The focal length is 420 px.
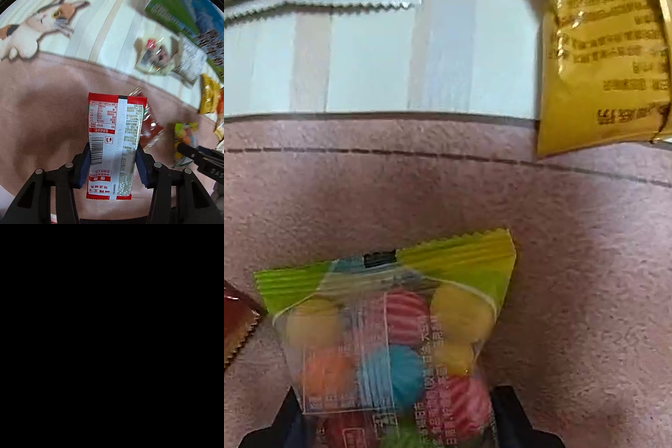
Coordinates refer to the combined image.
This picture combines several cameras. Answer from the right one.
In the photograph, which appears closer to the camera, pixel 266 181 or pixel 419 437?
pixel 419 437

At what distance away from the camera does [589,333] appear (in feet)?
0.389

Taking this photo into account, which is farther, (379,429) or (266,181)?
(266,181)

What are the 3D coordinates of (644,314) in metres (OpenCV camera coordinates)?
(0.059, 0.025, 0.116)

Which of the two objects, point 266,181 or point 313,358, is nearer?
point 313,358

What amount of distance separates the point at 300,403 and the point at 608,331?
0.088 meters

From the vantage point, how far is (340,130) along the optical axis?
0.127m

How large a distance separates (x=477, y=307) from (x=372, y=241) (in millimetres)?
39

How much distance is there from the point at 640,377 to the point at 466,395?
58 millimetres

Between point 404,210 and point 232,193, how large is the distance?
6.2 cm

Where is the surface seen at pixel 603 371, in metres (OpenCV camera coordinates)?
(0.048, 0.043, 0.118)

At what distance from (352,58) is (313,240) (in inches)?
2.34

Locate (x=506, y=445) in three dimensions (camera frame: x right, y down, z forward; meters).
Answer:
(0.014, 0.050, 0.088)

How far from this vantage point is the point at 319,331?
0.103 meters

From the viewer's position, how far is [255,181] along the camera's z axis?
0.132 meters

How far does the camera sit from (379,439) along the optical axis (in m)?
0.094

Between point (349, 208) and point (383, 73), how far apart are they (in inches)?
1.69

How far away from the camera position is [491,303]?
0.107 m

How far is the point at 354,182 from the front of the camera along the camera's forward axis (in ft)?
0.416

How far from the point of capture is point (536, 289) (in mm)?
121

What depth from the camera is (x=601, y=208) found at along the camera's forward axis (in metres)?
0.119
